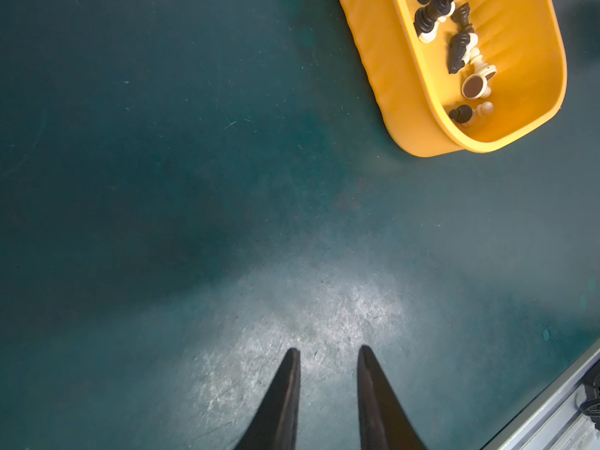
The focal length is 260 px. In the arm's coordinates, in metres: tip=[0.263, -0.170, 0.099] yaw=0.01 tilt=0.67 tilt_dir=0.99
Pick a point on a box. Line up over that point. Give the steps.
Box: pixel (393, 78)
Spot straight below the gripper: (277, 310)
Error right in the picture ≈ 0.076 m
Error up in the picture ≈ 0.153 m
Picture right, in the arm's axes = (cos(yaw), sin(yaw)) = (cos(0.01), sin(0.01)) = (1.000, 0.010)
Picture up, in the arm's axes = (-sin(yaw), cos(yaw)) = (-0.010, 1.000)
Move = error right · picture right + error up · picture up = 0.076 · (1.000, 0.010) + 0.153 · (-0.010, 1.000) = (0.074, 0.154) m
New position = tip + move = (0.263, -0.170) + (0.074, 0.154) = (0.337, -0.016) m
Length of the move = √(0.074² + 0.154²) = 0.171 m
Already lined up (within 0.02 m)? 0.171 ≥ 0.02, so no
